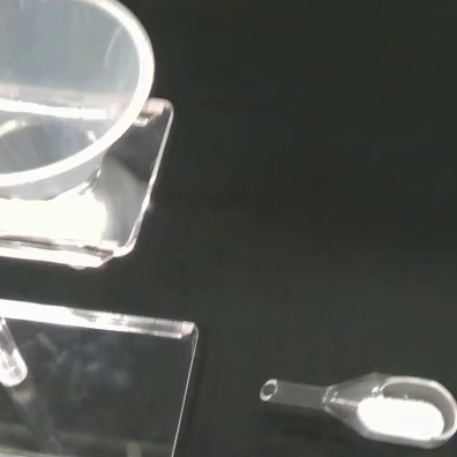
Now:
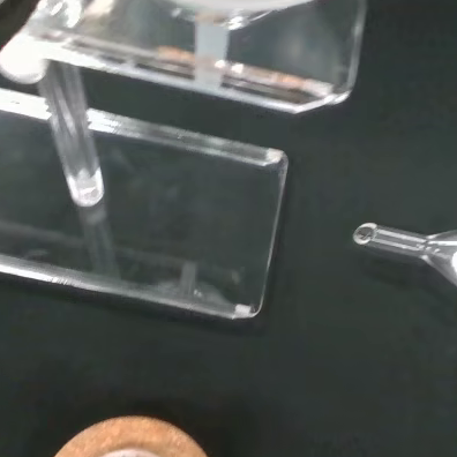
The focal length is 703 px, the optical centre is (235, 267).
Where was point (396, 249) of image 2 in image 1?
[299, 403]
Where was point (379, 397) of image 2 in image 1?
out of view
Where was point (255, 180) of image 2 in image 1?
[171, 351]
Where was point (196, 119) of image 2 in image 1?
[119, 304]
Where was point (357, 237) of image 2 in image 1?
[262, 394]
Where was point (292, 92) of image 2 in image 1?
[86, 249]
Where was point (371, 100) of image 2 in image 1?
[275, 275]
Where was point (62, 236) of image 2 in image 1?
out of view
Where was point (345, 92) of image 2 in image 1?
[130, 245]
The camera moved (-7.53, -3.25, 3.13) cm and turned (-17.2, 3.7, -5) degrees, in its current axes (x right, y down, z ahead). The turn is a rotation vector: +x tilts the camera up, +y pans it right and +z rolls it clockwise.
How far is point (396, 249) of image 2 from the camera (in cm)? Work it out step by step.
Same point in image 1: (299, 403)
Lens distortion: small
Without the rotation = (299, 403) rotated by (17.2, -3.7, 5) degrees = (250, 193)
Parallax in x = 250 − 396 = -146 px
Pixels from centre = 250 − 235 = 15 px
Depth = (focal length × move right − pixels from centre × move ahead) ÷ parallax = (703 × (-7.53) − 15 × 3.13) ÷ (-146) = (-5293.59 − 46.95) ÷ (-146) = -5340.54 ÷ (-146) = 36.6 cm
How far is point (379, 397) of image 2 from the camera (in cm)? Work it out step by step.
Same point in image 1: out of view, so can't triangulate
Depth by eye ≈ 34.9 cm
